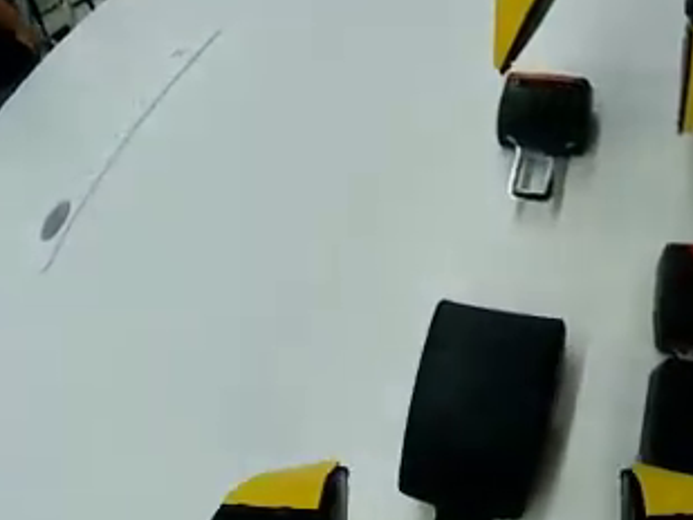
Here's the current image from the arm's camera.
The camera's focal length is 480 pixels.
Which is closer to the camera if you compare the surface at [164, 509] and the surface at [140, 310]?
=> the surface at [164, 509]
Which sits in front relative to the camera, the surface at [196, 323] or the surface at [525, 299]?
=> the surface at [525, 299]
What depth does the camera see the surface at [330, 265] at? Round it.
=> 0.24 m
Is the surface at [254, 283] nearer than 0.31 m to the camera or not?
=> yes
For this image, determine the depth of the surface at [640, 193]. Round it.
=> 0.20 m
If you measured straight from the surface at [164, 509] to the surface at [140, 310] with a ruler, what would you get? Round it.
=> 0.12 m
